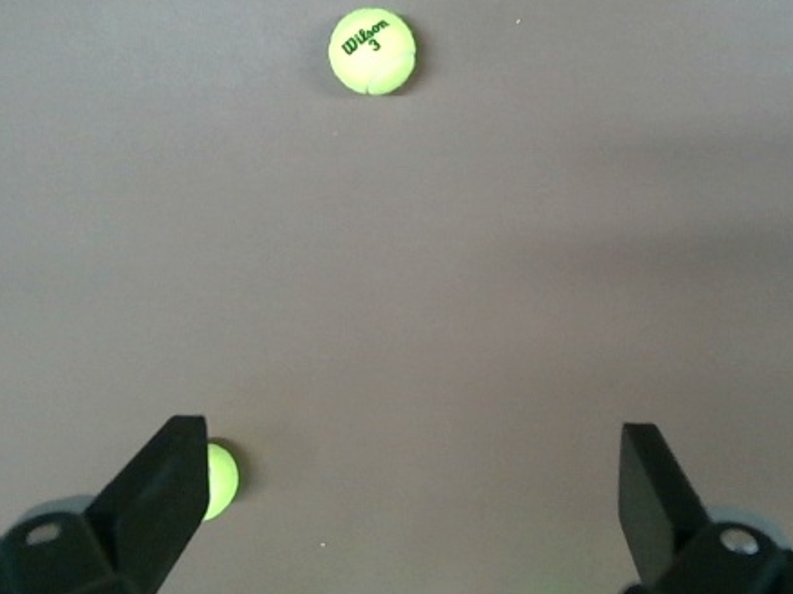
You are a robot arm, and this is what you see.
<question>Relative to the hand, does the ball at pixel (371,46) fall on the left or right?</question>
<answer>Relative to my fingers, the ball at pixel (371,46) is on my left.</answer>
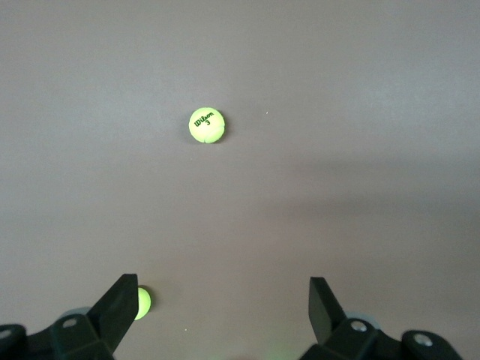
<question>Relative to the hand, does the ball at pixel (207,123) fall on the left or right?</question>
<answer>Relative to my fingers, the ball at pixel (207,123) is on my left.</answer>
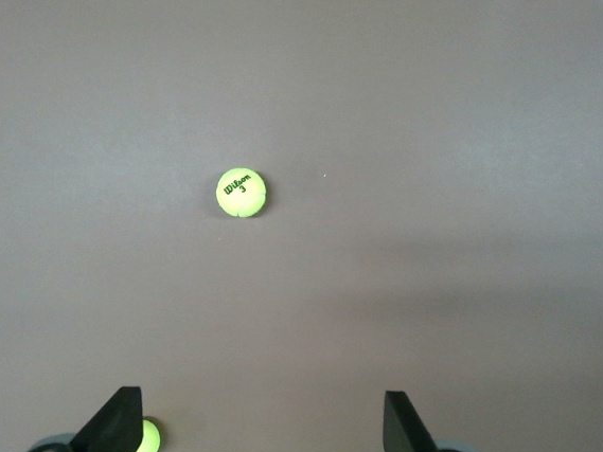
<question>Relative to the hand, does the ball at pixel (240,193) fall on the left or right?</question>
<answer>Relative to my fingers, the ball at pixel (240,193) is on my left.</answer>
